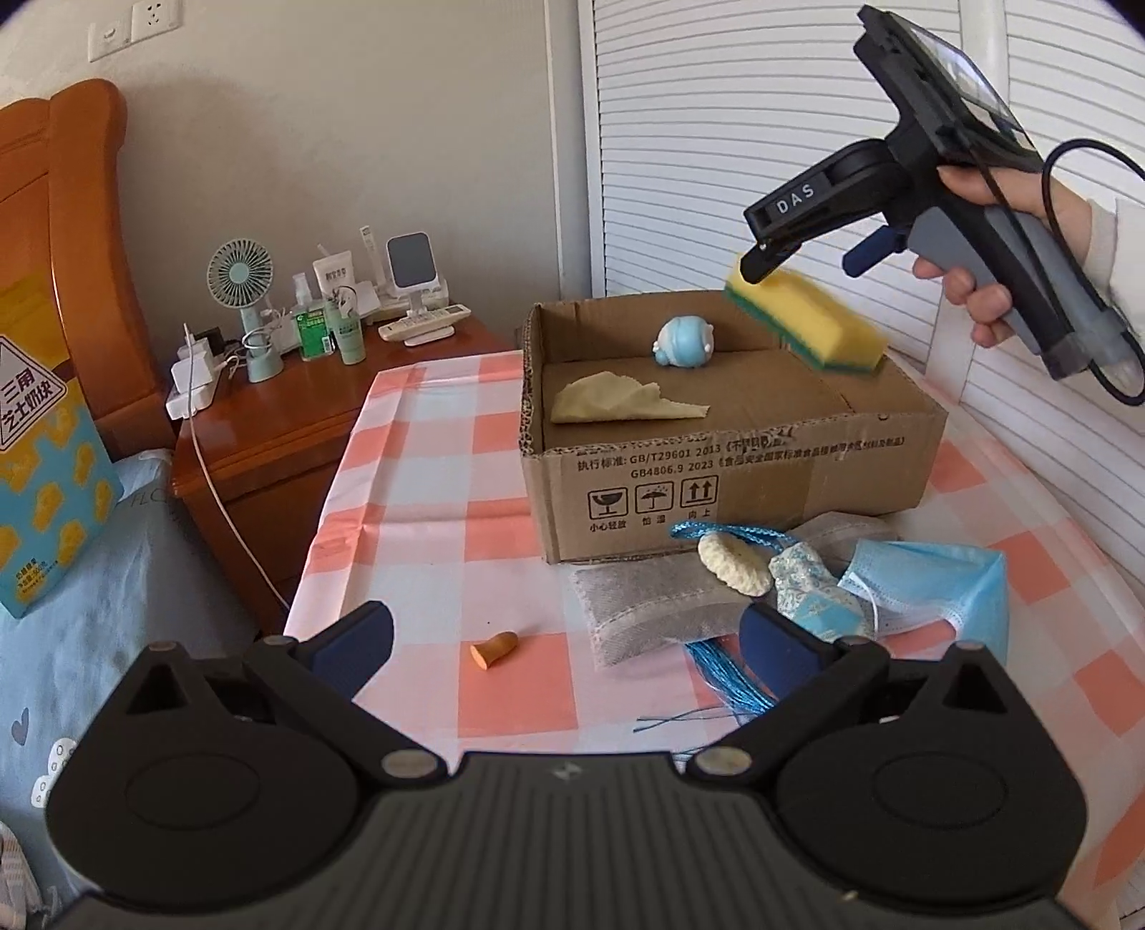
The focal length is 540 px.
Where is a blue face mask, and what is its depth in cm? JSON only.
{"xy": [912, 582], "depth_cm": 21.2}
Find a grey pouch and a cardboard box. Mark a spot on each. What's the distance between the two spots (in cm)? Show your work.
Grey pouch: pixel (645, 605), depth ≈ 24.6 cm
Cardboard box: pixel (793, 443), depth ≈ 25.5 cm
Gap in the image plane ≈ 11.0 cm
Depth gap = 25.5 − 24.6 = 0.9 cm
Total distance = √(gap in the image plane² + depth gap²) = √(11.0² + 0.9²) = 11.0 cm
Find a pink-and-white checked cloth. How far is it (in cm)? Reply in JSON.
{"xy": [427, 524], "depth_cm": 32.6}
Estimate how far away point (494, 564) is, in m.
0.30
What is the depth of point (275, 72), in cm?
58.1
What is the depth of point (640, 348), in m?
0.47
